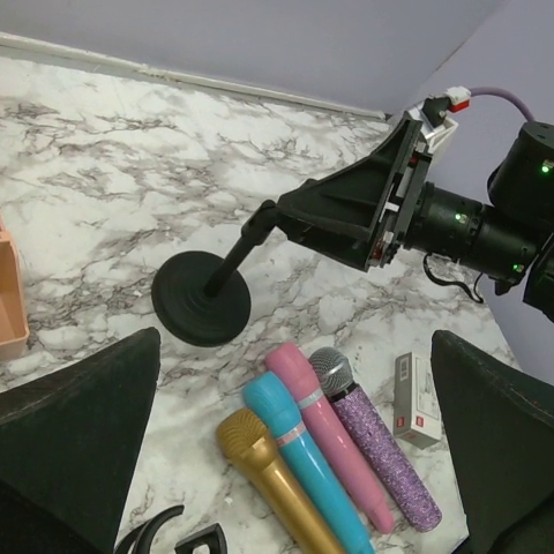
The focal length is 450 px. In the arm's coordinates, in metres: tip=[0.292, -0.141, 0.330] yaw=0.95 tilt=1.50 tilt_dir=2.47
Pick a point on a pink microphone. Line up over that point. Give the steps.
Pink microphone: at (286, 362)
Spot straight below the gripper: (83, 491)
Offset right in the image ~ 0.159 m
Offset up in the image ~ 0.139 m
Image right, in the arm's axes = (cos(yaw), sin(yaw)) = (cos(0.95), sin(0.95)) = (0.582, 0.813)
Image up, in the arm's axes = (-sin(yaw), cos(yaw)) = (-0.813, 0.582)
Move = offset right * image right + offset up * image up = 0.159 * (0.582, 0.813) + 0.139 * (-0.813, 0.582) = (-0.020, 0.210) m
Goal = tip + move = (0.292, -0.141) + (-0.020, 0.210) = (0.272, 0.069) m
Distance to move = sqrt((-0.020)**2 + 0.210**2) = 0.211 m
Lined up to begin with (within 0.02 m)? 0.211 >= 0.02, so no
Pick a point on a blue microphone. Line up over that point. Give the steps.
Blue microphone: at (267, 397)
Spot straight below the gripper: (83, 491)
Offset right in the image ~ 0.139 m
Offset up in the image ~ 0.097 m
Image right, in the arm's axes = (cos(yaw), sin(yaw)) = (cos(0.95), sin(0.95)) = (0.582, 0.813)
Image up, in the arm's axes = (-sin(yaw), cos(yaw)) = (-0.813, 0.582)
Move = offset right * image right + offset up * image up = 0.139 * (0.582, 0.813) + 0.097 * (-0.813, 0.582) = (0.002, 0.169) m
Goal = tip + move = (0.292, -0.141) + (0.002, 0.169) = (0.294, 0.028) m
Distance to move = sqrt(0.002**2 + 0.169**2) = 0.169 m
Lined up to begin with (within 0.02 m)? 0.169 >= 0.02, so no
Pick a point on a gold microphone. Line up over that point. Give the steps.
Gold microphone: at (246, 441)
Spot straight below the gripper: (83, 491)
Offset right in the image ~ 0.119 m
Offset up in the image ~ 0.049 m
Image right, in the arm's axes = (cos(yaw), sin(yaw)) = (cos(0.95), sin(0.95)) = (0.582, 0.813)
Image up, in the arm's axes = (-sin(yaw), cos(yaw)) = (-0.813, 0.582)
Move = offset right * image right + offset up * image up = 0.119 * (0.582, 0.813) + 0.049 * (-0.813, 0.582) = (0.029, 0.125) m
Goal = tip + move = (0.292, -0.141) + (0.029, 0.125) = (0.321, -0.016) m
Distance to move = sqrt(0.029**2 + 0.125**2) = 0.128 m
Lined up to begin with (within 0.02 m)? 0.128 >= 0.02, so no
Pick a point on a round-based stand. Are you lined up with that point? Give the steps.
Round-based stand: at (202, 320)
Spot straight below the gripper: (83, 491)
Offset right in the image ~ 0.067 m
Offset up in the image ~ 0.172 m
Image right, in the arm's axes = (cos(yaw), sin(yaw)) = (cos(0.95), sin(0.95)) = (0.582, 0.813)
Image up, in the arm's axes = (-sin(yaw), cos(yaw)) = (-0.813, 0.582)
Move = offset right * image right + offset up * image up = 0.067 * (0.582, 0.813) + 0.172 * (-0.813, 0.582) = (-0.101, 0.155) m
Goal = tip + move = (0.292, -0.141) + (-0.101, 0.155) = (0.191, 0.014) m
Distance to move = sqrt((-0.101)**2 + 0.155**2) = 0.185 m
Lined up (within 0.02 m)? 0.185 >= 0.02, so no
